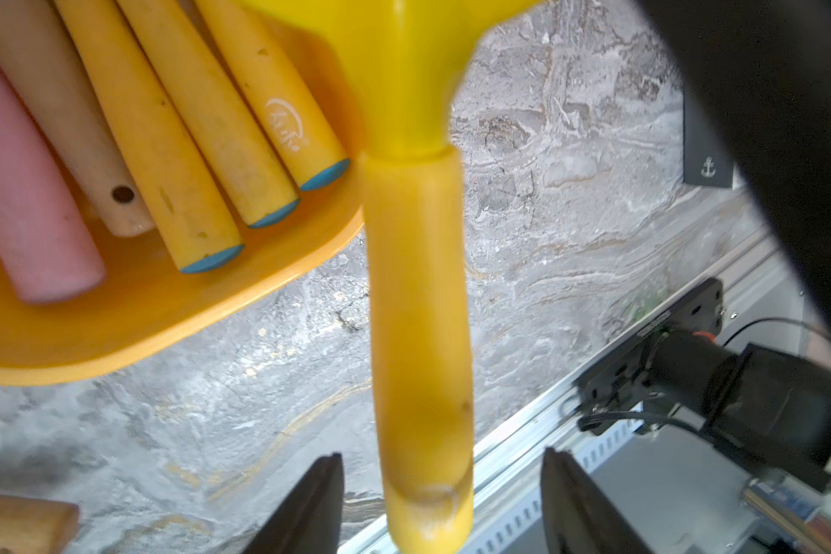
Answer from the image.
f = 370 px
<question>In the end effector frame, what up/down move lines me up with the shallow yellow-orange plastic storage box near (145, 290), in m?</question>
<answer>0.004 meters up</answer>
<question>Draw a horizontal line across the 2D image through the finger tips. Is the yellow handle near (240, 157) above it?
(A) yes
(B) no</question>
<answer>(A) yes</answer>
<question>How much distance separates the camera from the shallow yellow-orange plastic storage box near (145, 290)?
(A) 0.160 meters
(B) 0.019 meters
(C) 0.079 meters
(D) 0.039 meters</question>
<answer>(A) 0.160 meters</answer>
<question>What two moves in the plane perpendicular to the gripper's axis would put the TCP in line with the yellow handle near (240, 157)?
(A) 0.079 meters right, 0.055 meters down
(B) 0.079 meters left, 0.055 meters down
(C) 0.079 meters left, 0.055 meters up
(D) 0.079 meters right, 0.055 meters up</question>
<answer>(C) 0.079 meters left, 0.055 meters up</answer>
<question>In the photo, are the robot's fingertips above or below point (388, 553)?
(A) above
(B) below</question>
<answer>(A) above</answer>
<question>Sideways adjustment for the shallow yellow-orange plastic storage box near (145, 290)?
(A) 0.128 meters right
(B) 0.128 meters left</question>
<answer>(B) 0.128 meters left</answer>
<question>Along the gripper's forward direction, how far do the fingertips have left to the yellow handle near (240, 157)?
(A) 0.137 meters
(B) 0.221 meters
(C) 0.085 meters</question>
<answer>(C) 0.085 meters</answer>
